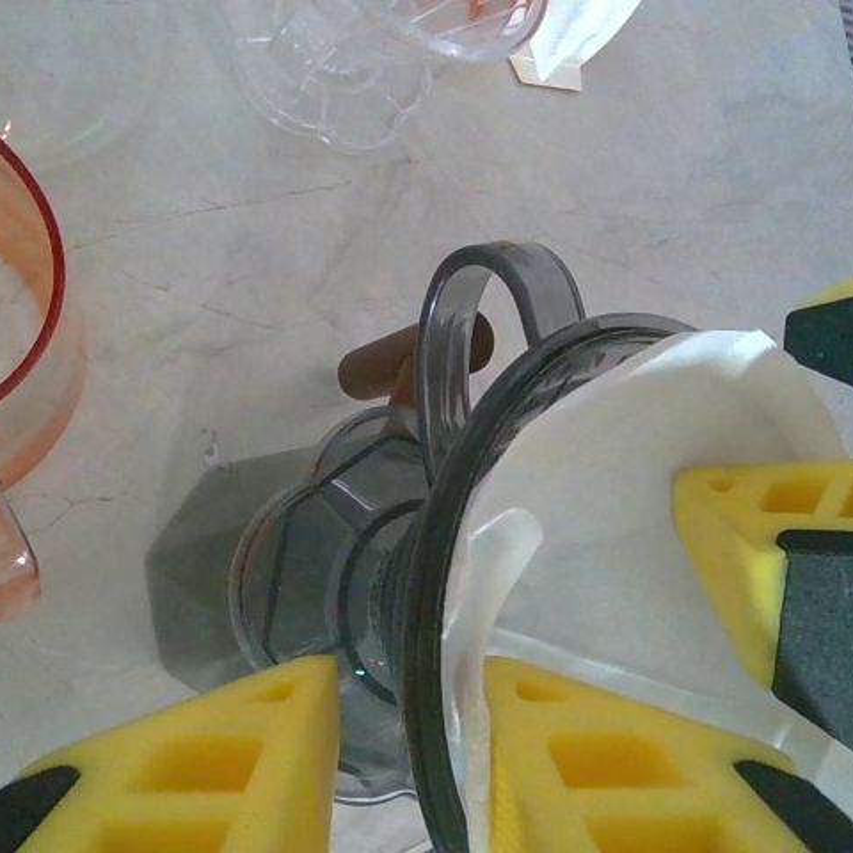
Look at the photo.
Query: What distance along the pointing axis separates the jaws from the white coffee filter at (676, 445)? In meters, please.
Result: 0.048m
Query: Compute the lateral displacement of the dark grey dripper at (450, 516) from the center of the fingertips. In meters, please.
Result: 0.006m to the right
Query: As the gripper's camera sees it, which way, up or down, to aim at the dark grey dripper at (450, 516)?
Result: up
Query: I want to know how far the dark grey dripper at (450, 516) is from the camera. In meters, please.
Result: 0.093m
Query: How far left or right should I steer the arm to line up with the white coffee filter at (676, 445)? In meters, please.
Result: 0.052m to the right
